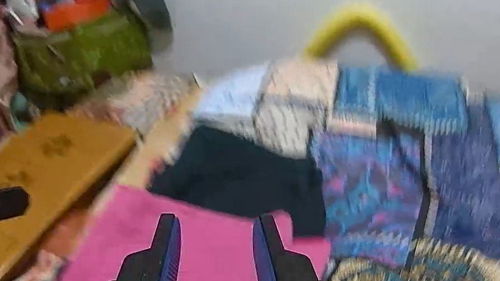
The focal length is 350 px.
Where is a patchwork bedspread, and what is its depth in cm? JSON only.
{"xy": [463, 204], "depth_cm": 39.2}
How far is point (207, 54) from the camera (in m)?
1.613
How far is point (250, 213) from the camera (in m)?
0.381
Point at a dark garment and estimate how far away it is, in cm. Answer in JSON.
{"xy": [221, 172], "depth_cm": 42.1}
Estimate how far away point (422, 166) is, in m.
0.449
